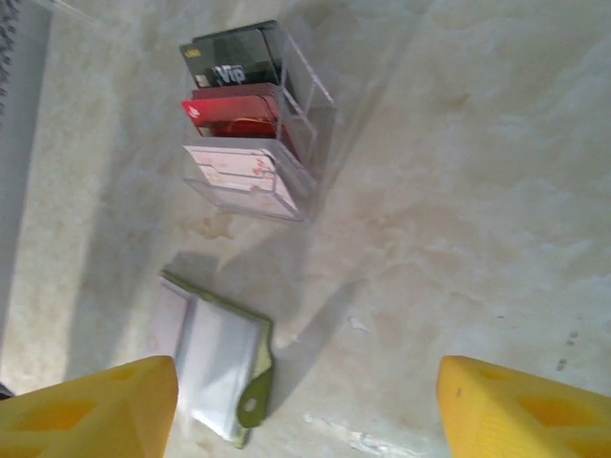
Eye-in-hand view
Measured sideways from the fingers, the position of the card holder at (x=224, y=367) is 7 centimeters to the left.
The forward distance from the fingertips along the gripper's axis to the card holder at (x=224, y=367) is 16 centimeters.
